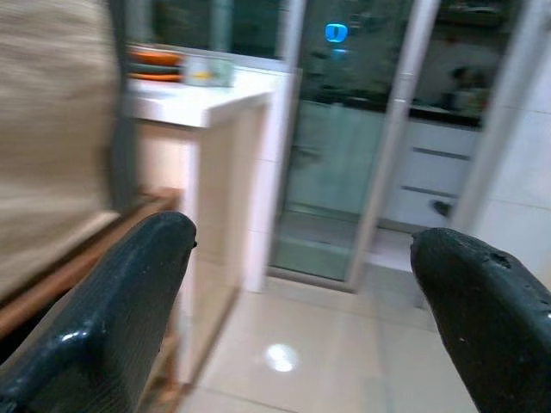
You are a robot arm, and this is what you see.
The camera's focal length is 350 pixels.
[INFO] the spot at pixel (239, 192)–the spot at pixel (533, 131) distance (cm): 84.6
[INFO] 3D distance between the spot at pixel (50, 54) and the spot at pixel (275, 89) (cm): 81.3
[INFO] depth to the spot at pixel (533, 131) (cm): 97.2
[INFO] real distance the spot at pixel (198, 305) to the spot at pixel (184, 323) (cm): 5.6
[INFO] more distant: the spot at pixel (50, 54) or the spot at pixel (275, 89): spot at pixel (275, 89)
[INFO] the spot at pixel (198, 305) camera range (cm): 84.6
